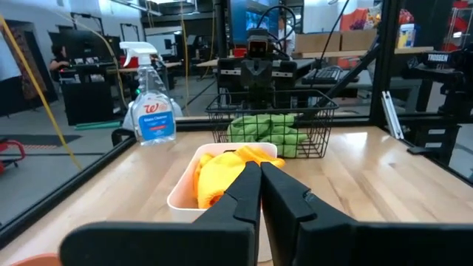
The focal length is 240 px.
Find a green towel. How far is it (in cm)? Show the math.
Position in the image: (261, 128)
Edges: (234, 120), (303, 140)
Apparent size = sqrt((303 - 234)**2 + (140 - 120)**2) = 72 px
Physical size ~ 16.9 cm
Depth = focal length * physical size / apparent size = 240 * 16.9 / 72 = 56.3 cm
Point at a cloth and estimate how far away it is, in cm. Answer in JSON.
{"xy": [219, 169], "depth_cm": 33.7}
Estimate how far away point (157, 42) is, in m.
5.32
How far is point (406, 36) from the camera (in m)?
2.20
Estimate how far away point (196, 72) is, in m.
5.62
